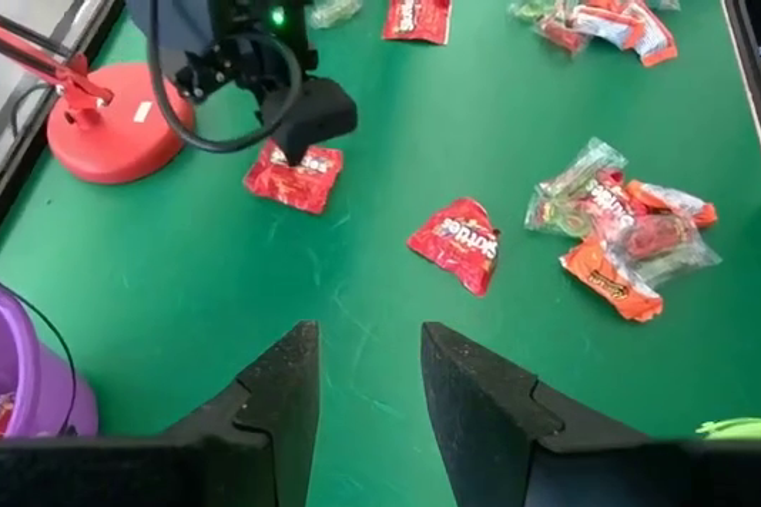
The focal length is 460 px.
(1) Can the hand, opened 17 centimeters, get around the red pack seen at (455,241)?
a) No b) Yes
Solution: b
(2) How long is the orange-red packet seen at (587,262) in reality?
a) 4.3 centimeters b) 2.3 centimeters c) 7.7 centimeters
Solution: c
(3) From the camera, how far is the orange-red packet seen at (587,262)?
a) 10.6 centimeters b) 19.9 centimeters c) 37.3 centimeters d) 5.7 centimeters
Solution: c
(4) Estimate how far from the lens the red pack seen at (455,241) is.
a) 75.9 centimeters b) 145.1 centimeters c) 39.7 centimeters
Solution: c
